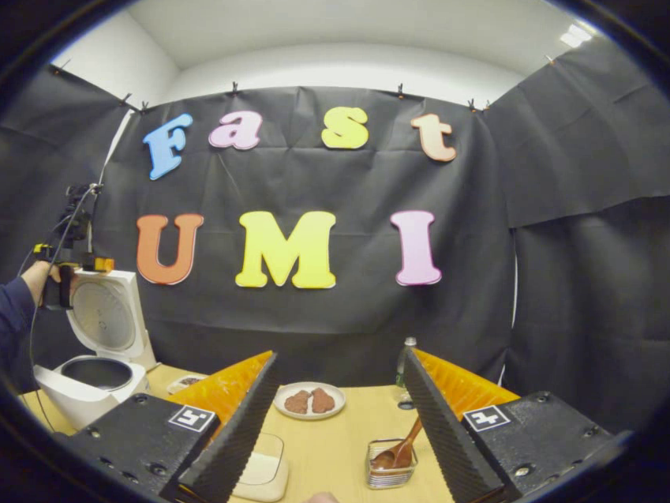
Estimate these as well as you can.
**Question:** In this picture, how far from the camera is pixel (299,428)? Use inches. Round it. Number only.
**Answer:** 18

**Question:** depth of pixel (239,327)
Use inches. Round it. Number only.
**Answer:** 32

**Question:** Estimate the distance from the camera to pixel (241,232). Use inches. Round it. Number only.
**Answer:** 35

**Question:** Given 20 in, is pixel (325,150) nearer the camera than that? Write 1 for yes and 0 for no.
**Answer:** 0

**Question:** What's the distance to pixel (449,276) from the camera position? Use inches. Round it. Number only.
**Answer:** 35

**Question:** So how much further back is pixel (460,125) than pixel (233,315), then? Use inches. Round it. Number only.
**Answer:** 8

